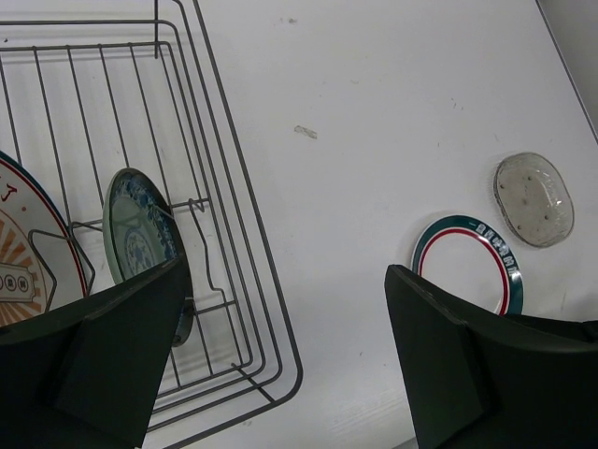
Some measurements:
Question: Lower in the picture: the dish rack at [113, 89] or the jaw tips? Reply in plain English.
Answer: In the picture, the jaw tips appear lower than the dish rack at [113, 89].

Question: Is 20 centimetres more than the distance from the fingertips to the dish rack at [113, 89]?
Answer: nope

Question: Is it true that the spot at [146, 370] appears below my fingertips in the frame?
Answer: Yep.

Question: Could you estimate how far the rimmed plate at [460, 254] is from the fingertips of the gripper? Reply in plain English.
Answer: The separation between the fingertips and the rimmed plate at [460, 254] measures 40.9 centimetres.

